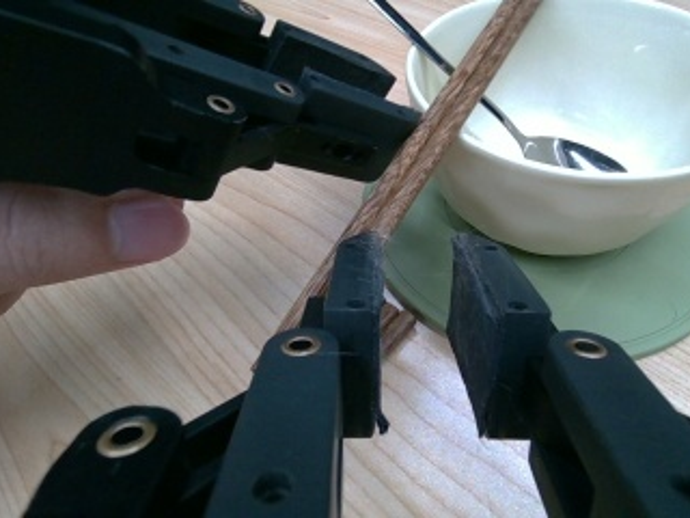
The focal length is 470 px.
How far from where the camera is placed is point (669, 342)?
0.160 meters

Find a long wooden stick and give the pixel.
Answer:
[438,119]

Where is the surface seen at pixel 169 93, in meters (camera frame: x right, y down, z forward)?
(-0.032, -0.031, 0.089)

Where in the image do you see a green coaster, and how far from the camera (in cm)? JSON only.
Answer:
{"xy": [624, 292], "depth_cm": 17.5}

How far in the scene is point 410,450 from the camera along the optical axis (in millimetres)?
153

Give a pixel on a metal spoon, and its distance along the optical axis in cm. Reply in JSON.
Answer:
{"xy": [548, 147], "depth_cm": 18.9}

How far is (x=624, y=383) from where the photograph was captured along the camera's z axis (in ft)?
0.199

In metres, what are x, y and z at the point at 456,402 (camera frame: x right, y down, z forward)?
(0.039, 0.050, 0.161)

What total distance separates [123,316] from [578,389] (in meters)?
0.187

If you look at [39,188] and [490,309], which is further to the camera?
[39,188]

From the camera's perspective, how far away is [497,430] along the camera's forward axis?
0.081 m

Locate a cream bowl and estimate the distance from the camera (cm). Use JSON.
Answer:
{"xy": [656, 119], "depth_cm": 19.0}

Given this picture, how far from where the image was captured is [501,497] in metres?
0.140

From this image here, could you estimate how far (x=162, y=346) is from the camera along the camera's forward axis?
0.190 metres

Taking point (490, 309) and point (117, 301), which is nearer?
point (490, 309)

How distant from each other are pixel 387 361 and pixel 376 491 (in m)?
0.044

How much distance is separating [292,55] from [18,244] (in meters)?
0.079

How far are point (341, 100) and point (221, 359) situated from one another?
0.112m

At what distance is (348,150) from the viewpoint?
0.126 metres

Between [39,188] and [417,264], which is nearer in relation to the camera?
[39,188]

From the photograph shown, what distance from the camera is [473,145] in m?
0.128
